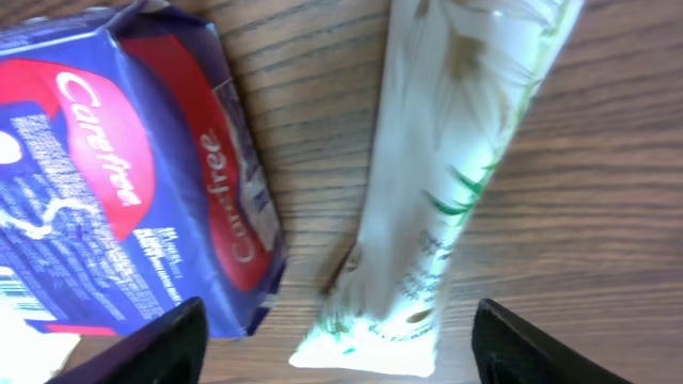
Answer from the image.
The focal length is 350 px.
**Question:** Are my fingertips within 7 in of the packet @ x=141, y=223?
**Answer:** yes

